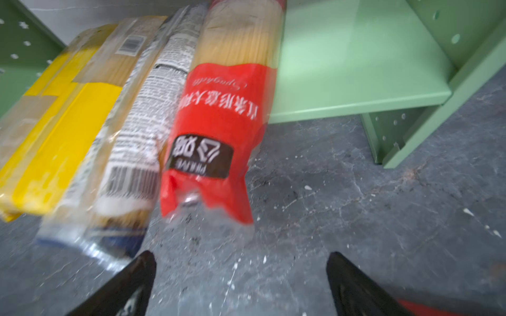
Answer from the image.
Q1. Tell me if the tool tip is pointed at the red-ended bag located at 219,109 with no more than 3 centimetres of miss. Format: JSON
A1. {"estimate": false}

